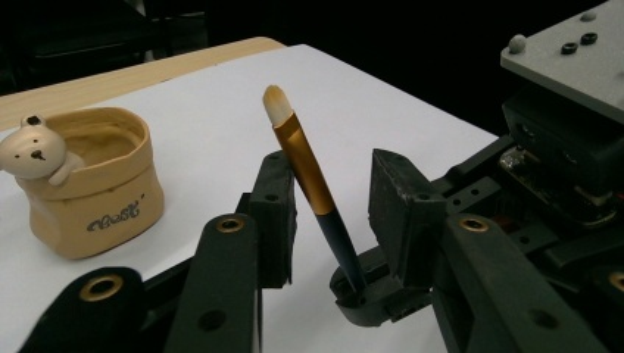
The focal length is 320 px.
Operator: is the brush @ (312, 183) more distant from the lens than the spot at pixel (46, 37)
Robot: no
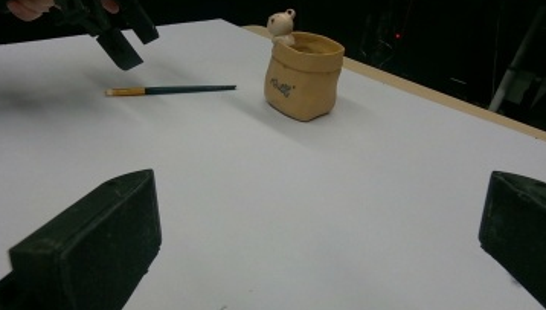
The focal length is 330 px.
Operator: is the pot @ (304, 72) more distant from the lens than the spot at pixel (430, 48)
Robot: no
